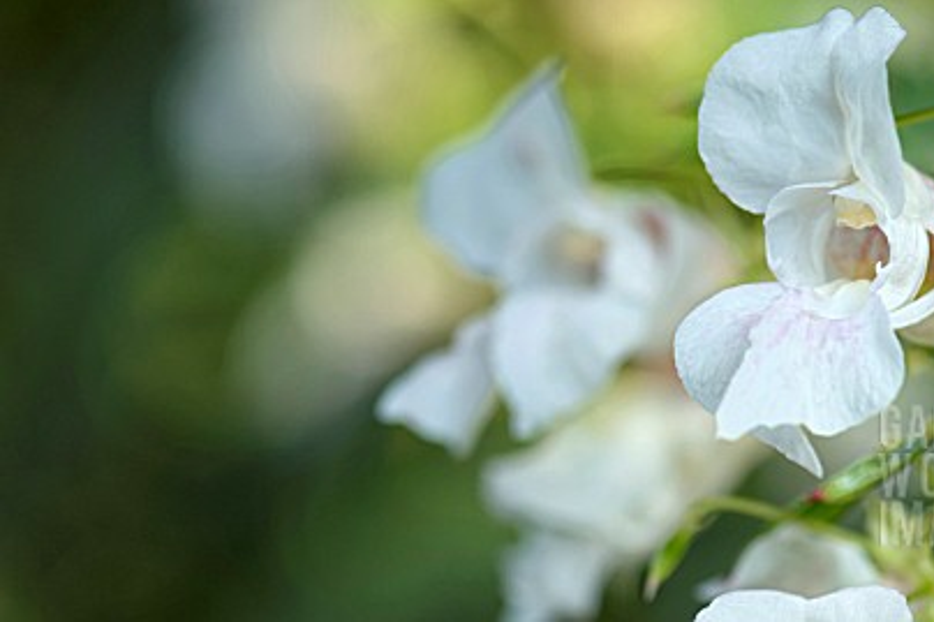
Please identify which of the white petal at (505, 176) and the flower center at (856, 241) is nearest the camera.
In this photo, of the white petal at (505, 176) and the flower center at (856, 241), the one closer to the camera is the flower center.

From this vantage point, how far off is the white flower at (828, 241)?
The z-distance from the camera to the white flower at (828, 241) is 240 mm.

